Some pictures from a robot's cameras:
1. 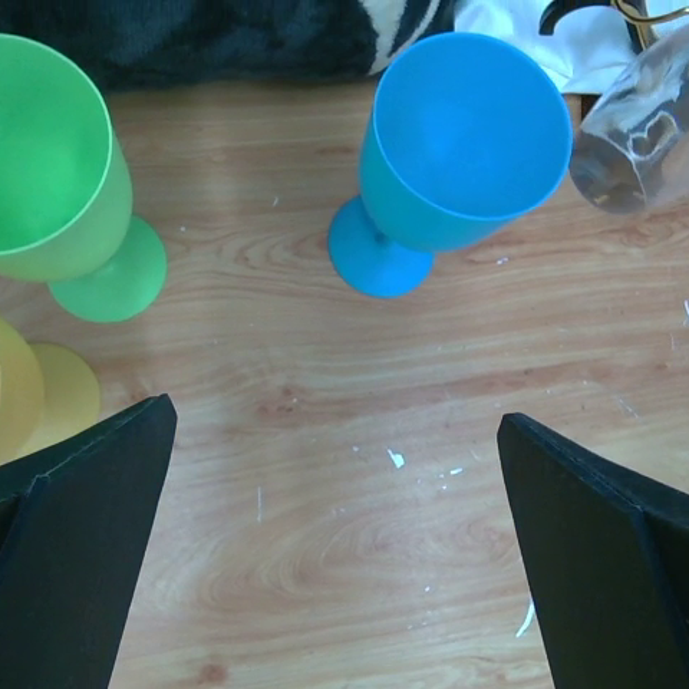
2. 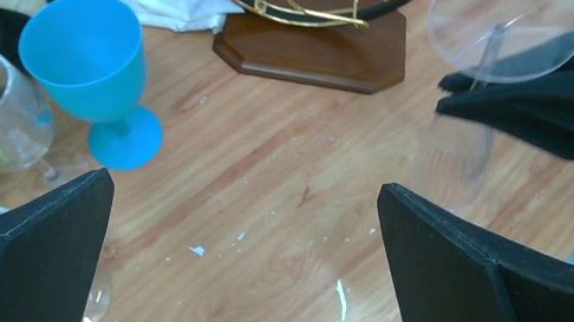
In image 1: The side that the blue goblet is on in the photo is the right.
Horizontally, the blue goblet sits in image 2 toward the left.
